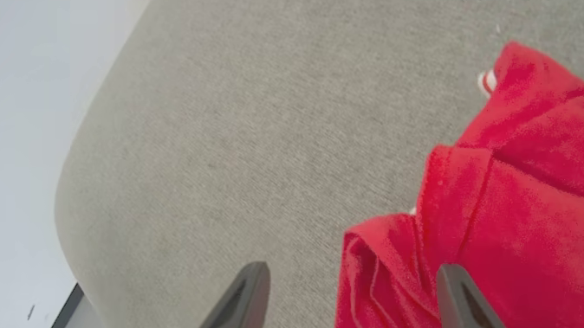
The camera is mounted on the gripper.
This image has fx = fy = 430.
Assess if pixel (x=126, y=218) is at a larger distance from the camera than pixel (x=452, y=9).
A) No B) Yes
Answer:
B
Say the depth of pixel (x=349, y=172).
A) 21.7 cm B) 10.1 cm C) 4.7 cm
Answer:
A
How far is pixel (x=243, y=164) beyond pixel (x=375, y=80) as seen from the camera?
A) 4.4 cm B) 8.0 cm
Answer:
A
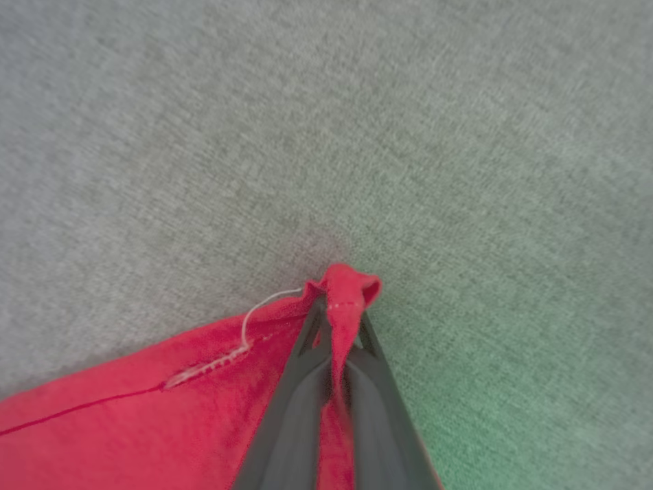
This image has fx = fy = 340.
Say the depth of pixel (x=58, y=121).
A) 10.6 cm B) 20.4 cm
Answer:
A
